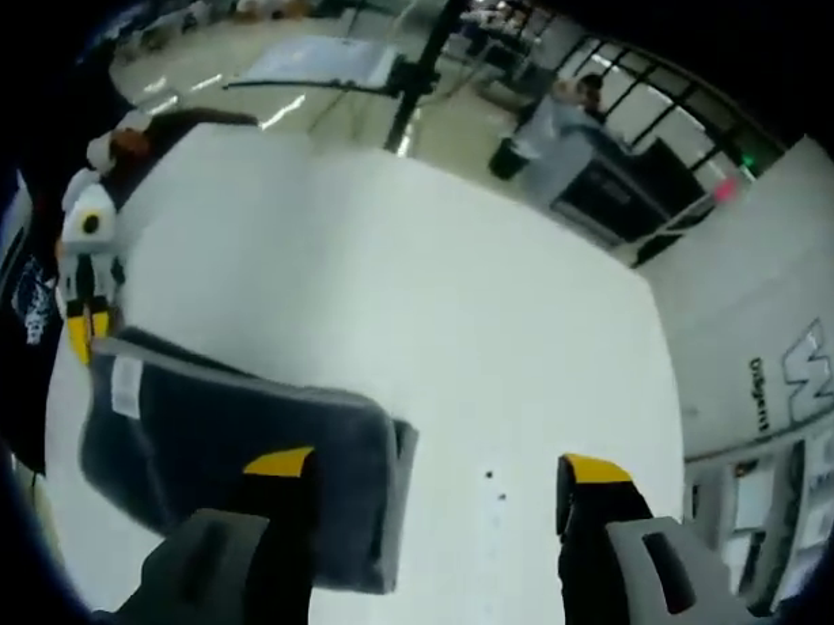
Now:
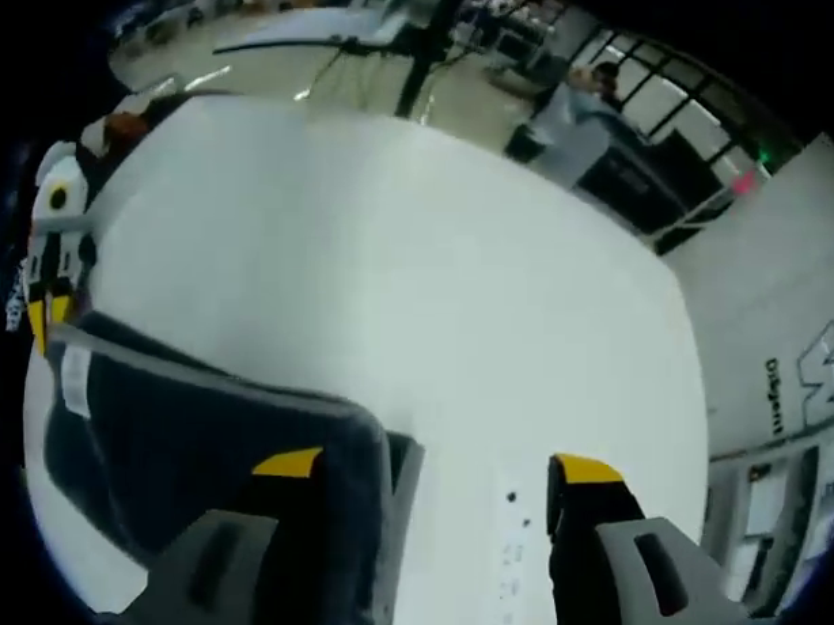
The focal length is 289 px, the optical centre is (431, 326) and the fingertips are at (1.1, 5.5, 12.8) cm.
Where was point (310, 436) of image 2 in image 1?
[326, 427]
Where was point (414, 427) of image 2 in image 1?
[410, 415]
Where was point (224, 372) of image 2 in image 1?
[250, 374]
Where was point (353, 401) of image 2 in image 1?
[364, 395]
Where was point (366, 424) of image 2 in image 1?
[376, 413]
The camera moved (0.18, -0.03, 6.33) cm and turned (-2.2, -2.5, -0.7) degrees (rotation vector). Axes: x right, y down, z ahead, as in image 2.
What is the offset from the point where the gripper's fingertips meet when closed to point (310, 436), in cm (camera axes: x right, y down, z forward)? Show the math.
In image 1: (326, 427)
Lens distortion: too large to triangulate
Estimated depth ≈ 15.1 cm
Right of the camera ≈ -7.1 cm
Down from the camera ≈ 6.5 cm
From the fingertips = (right, down, depth) - fingertips = (-7.1, 6.5, 15.1) - (1.1, 5.5, 12.8) = (-8.2, 1.0, 2.3) cm
Between the fingers? no
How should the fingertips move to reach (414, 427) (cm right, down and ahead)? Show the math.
In image 1: (410, 415)
Lens distortion: small
Corrected for the turn = (410, 415) rotated by (2.2, 2.5, 0.7) degrees = (422, 403)
Disparity in y = 403 - 427 = -24 px
Pixels from centre = 403 - 326 = 77 px
Depth = (focal length * move down - pixels from centre * move ahead) / disparity = (289 * (-0.03) - 77 * 6.33) / (-24) = (-8.67 - 487.41) / (-24) = -496.08 / (-24) = 20.7 cm
Right of the camera ≈ -1.2 cm
Down from the camera ≈ 7.6 cm
From the fingertips = (right, down, depth) - fingertips = (-1.2, 7.6, 20.7) - (1.1, 5.5, 12.8) = (-2.3, 2.1, 7.9) cm
Between the fingers? no
